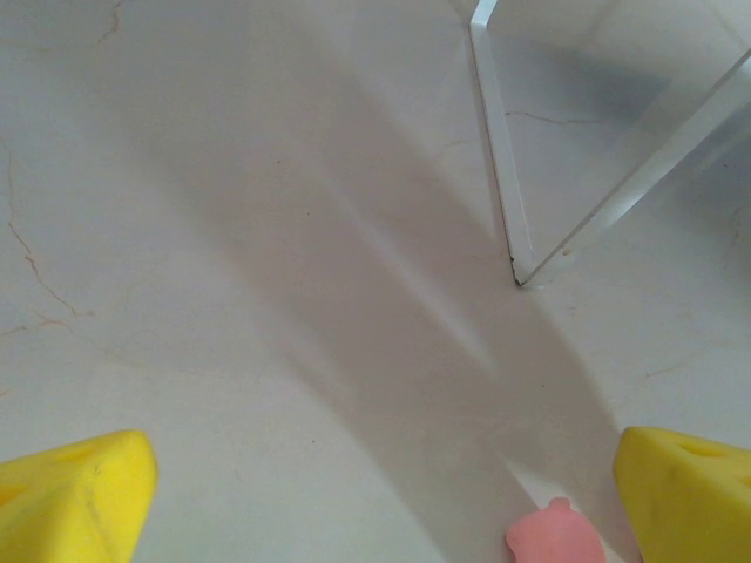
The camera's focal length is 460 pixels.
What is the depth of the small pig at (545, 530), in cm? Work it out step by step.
Actual size ≈ 2.8 cm
Endpoints: (507, 530), (595, 530)
Size in pixels = 595 - 507 = 88 px
Distance = focal length × actual size / size in pixels = 460 × 2.8 / 88 = 14.6 cm
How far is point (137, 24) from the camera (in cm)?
23.8
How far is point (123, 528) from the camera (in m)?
0.09
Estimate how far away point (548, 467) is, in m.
0.18
